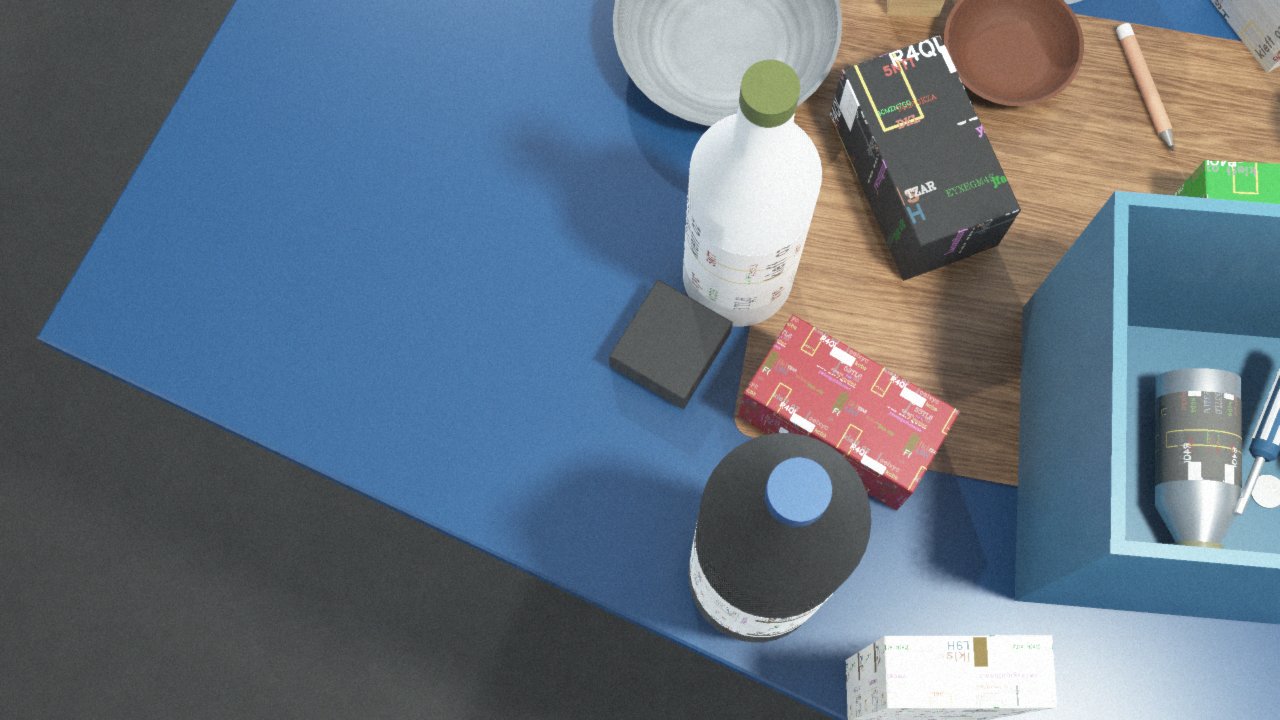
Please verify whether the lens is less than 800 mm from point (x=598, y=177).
No

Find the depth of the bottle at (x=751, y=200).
871 mm

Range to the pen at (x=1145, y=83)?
1106 mm

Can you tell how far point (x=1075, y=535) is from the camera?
883 mm

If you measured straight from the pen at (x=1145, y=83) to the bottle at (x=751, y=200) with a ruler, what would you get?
391 mm

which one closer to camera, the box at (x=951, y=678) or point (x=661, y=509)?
The box at (x=951, y=678)

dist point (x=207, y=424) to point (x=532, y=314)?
835 mm

